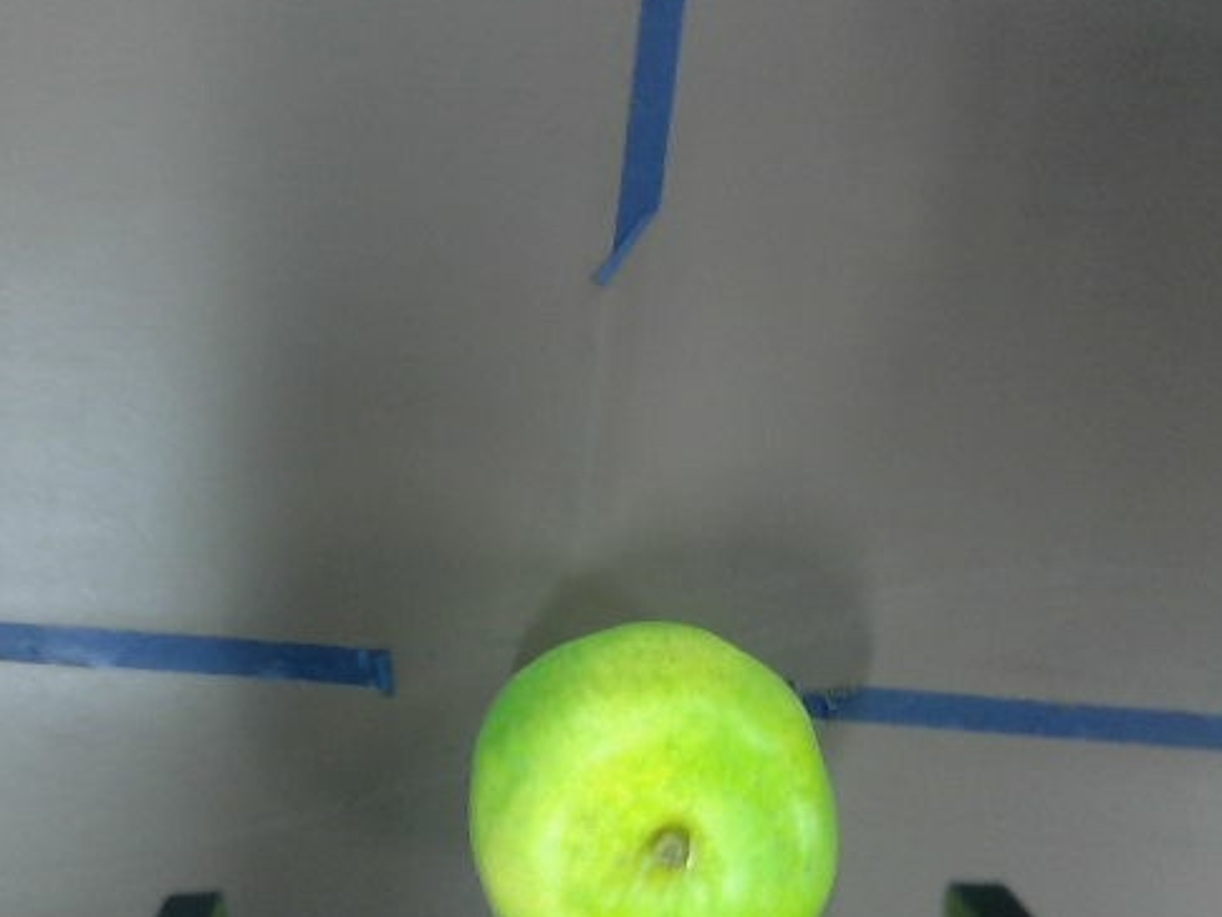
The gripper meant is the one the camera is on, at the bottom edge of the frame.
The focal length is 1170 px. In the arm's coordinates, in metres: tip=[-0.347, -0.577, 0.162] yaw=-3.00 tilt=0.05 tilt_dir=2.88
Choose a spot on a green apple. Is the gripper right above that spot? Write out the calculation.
Green apple: at (650, 797)
Spot straight below the gripper: (526, 703)
Gap right in the picture ≈ 0.023 m
Gap up in the picture ≈ -0.013 m
Picture right, in the arm's axes = (cos(yaw), sin(yaw)) = (cos(-3.00), sin(-3.00)) = (-0.990, -0.141)
Picture up, in the arm's axes = (-sin(yaw), cos(yaw)) = (0.141, -0.990)
Move = gap right * picture right + gap up * picture up = 0.023 * (-0.990, -0.141) + (-0.013) * (0.141, -0.990) = (-0.025, 0.010) m
Target = tip + move = (-0.347, -0.577) + (-0.025, 0.010) = (-0.372, -0.567) m
Distance to move = sqrt((-0.025)^2 + 0.010^2) = 0.027 m
Lined up (within 0.02 m)? 0.027 >= 0.02, so no
